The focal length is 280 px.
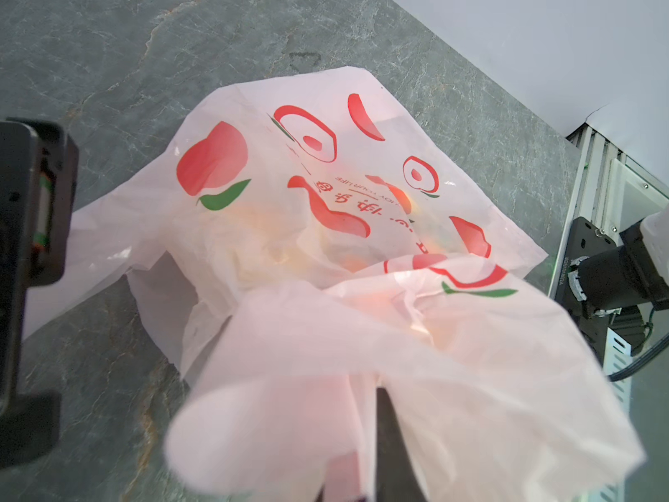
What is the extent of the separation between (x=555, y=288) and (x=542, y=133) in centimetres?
25.7

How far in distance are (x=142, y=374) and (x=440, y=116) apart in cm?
42.8

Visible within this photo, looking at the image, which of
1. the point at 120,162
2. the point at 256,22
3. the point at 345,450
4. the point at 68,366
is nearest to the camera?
the point at 345,450

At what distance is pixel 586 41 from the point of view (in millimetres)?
384

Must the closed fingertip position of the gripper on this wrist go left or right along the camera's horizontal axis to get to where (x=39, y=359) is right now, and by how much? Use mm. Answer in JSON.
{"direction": "left", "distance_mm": 208}

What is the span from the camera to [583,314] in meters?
0.310

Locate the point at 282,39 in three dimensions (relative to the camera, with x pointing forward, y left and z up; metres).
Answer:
(0.371, 0.065, 0.257)

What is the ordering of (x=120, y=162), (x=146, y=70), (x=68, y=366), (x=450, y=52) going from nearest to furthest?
(x=68, y=366)
(x=120, y=162)
(x=146, y=70)
(x=450, y=52)

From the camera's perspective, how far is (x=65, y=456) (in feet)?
0.651

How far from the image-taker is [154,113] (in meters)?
0.296

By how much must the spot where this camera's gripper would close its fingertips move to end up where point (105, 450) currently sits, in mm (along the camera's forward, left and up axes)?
(108, 159, -73)

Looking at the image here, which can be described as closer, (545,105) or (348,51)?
(348,51)

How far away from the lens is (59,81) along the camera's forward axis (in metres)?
0.288

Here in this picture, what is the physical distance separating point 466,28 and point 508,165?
241 mm

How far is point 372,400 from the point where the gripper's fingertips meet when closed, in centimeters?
1.3

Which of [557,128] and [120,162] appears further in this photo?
[557,128]

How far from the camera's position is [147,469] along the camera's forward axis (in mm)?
203

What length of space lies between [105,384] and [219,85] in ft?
0.930

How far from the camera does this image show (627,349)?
0.318m

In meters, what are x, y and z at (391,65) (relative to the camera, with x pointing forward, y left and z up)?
(0.404, -0.086, 0.254)

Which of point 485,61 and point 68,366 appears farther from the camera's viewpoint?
point 485,61

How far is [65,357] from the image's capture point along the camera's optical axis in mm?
216

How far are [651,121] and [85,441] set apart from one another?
78.4 centimetres

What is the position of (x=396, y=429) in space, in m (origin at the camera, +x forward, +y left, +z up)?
(0.074, -0.017, -0.044)

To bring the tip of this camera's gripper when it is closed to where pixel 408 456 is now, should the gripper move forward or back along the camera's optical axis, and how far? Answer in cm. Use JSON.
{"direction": "back", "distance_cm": 3.0}

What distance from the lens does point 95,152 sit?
0.890ft

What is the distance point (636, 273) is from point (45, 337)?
522mm
